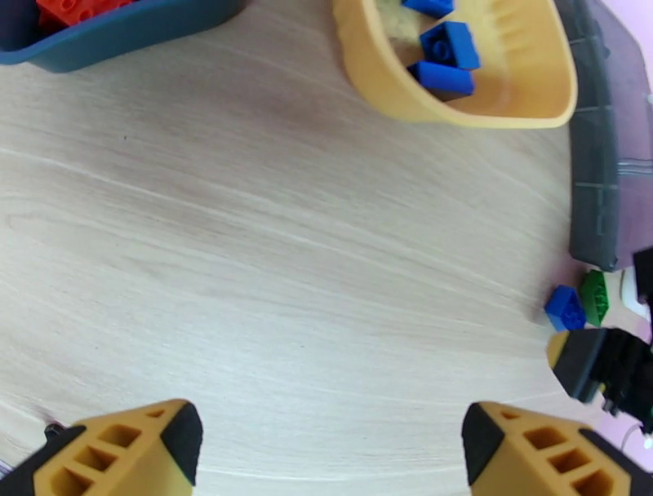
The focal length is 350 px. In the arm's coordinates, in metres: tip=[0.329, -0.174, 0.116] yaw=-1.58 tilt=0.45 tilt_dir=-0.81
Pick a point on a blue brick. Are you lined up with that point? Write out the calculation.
Blue brick: at (450, 83)
Spot straight below the gripper: (269, 309)
Offset right in the picture ≈ 0.094 m
Offset up in the picture ≈ 0.130 m
Picture right, in the arm's axes = (cos(yaw), sin(yaw)) = (cos(-1.58), sin(-1.58)) = (-0.009, -1.000)
Picture up, in the arm's axes = (-sin(yaw), cos(yaw)) = (1.000, -0.009)
Move = offset right × picture right + offset up × picture up = 0.094 × (-0.009, -1.000) + 0.130 × (1.000, -0.009) = (0.129, -0.095) m
New position = tip + move = (0.329, -0.174) + (0.129, -0.095) = (0.458, -0.269) m
Length of the move = √(0.129² + (-0.095)²) = 0.160 m
Lined up (within 0.02 m)? 0.160 ≥ 0.02, so no
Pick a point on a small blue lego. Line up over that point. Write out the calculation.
Small blue lego: at (566, 312)
Spot straight below the gripper: (269, 309)
Offset right in the picture ≈ 0.262 m
Offset up in the picture ≈ -0.034 m
Picture right, in the arm's axes = (cos(yaw), sin(yaw)) = (cos(-1.58), sin(-1.58)) = (-0.009, -1.000)
Picture up, in the arm's axes = (-sin(yaw), cos(yaw)) = (1.000, -0.009)
Move = offset right × picture right + offset up × picture up = 0.262 × (-0.009, -1.000) + (-0.034) × (1.000, -0.009) = (-0.036, -0.262) m
New position = tip + move = (0.329, -0.174) + (-0.036, -0.262) = (0.293, -0.436) m
Length of the move = √((-0.036)² + (-0.262)²) = 0.264 m
Lined up before the move (within 0.02 m)? 0.264 ≥ 0.02, so no
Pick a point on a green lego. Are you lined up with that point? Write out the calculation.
Green lego: at (593, 291)
Spot straight below the gripper: (269, 309)
Offset right in the picture ≈ 0.321 m
Offset up in the picture ≈ -0.021 m (as if seen from straight overhead; perspective puts the point's pixel above the landing spot)
Picture right, in the arm's axes = (cos(yaw), sin(yaw)) = (cos(-1.58), sin(-1.58)) = (-0.009, -1.000)
Picture up, in the arm's axes = (-sin(yaw), cos(yaw)) = (1.000, -0.009)
Move = offset right × picture right + offset up × picture up = 0.321 × (-0.009, -1.000) + (-0.021) × (1.000, -0.009) = (-0.024, -0.321) m
New position = tip + move = (0.329, -0.174) + (-0.024, -0.321) = (0.305, -0.495) m
Length of the move = √((-0.024)² + (-0.321)²) = 0.322 m
Lined up (within 0.02 m)? 0.322 ≥ 0.02, so no
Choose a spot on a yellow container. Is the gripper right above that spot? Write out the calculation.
Yellow container: at (526, 85)
Spot straight below the gripper: (269, 309)
Offset right in the picture ≈ 0.181 m
Offset up in the picture ≈ 0.154 m
Picture right, in the arm's axes = (cos(yaw), sin(yaw)) = (cos(-1.58), sin(-1.58)) = (-0.009, -1.000)
Picture up, in the arm's axes = (-sin(yaw), cos(yaw)) = (1.000, -0.009)
Move = offset right × picture right + offset up × picture up = 0.181 × (-0.009, -1.000) + 0.154 × (1.000, -0.009) = (0.152, -0.182) m
New position = tip + move = (0.329, -0.174) + (0.152, -0.182) = (0.481, -0.356) m
Length of the move = √(0.152² + (-0.182)²) = 0.237 m
Lined up (within 0.02 m)? 0.237 ≥ 0.02, so no
